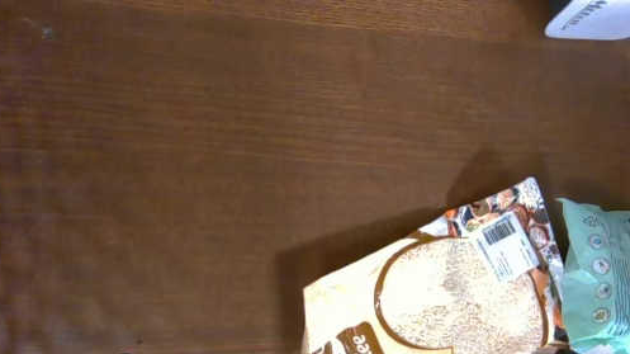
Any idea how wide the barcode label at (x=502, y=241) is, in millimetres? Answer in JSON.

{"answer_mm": 40}

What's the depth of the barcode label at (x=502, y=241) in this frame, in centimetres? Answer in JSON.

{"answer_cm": 33.2}

